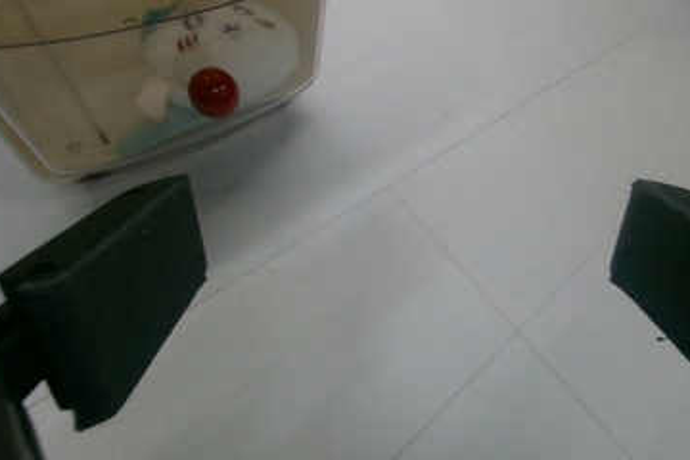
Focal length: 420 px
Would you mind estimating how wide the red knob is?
About 1.6 centimeters.
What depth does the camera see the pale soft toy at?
It's roughly 15.6 centimeters from the lens.
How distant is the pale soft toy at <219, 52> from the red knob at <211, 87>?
Somewhere around 2.3 centimeters.
